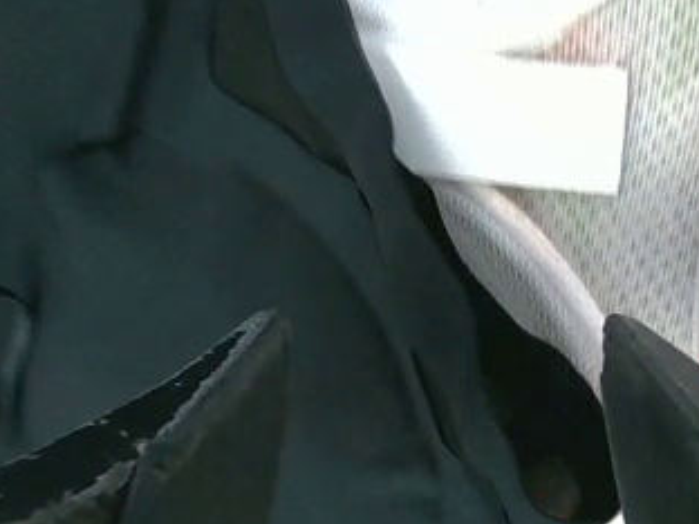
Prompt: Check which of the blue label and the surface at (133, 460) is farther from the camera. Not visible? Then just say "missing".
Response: missing

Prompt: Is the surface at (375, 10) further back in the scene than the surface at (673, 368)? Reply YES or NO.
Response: YES

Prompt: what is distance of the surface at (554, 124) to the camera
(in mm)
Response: 158

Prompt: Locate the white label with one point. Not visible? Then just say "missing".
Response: (509, 124)

